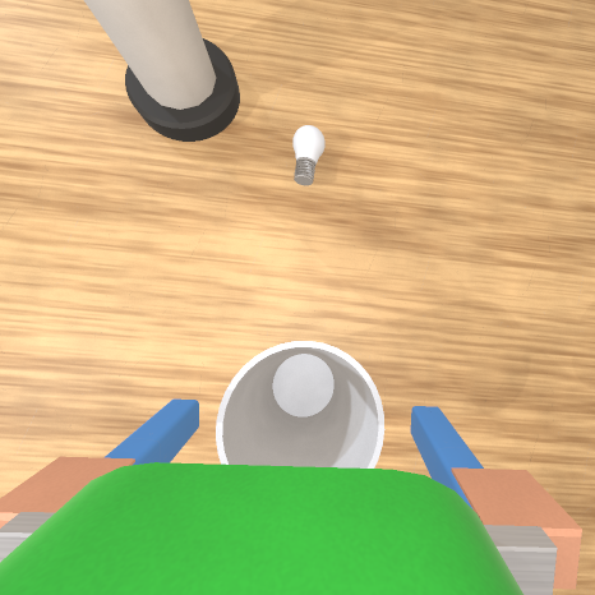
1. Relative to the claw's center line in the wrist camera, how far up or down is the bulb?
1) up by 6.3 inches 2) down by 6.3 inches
1)
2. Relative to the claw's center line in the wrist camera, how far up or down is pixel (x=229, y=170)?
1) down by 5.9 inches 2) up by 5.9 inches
2)
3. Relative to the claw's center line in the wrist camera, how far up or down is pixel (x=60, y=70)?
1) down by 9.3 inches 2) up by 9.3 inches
2)
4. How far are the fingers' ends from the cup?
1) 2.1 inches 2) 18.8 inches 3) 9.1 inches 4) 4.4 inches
4)
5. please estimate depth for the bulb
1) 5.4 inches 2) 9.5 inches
2)
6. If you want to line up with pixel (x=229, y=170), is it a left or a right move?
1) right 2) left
2)
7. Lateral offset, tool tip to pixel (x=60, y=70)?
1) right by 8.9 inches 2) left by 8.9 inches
2)
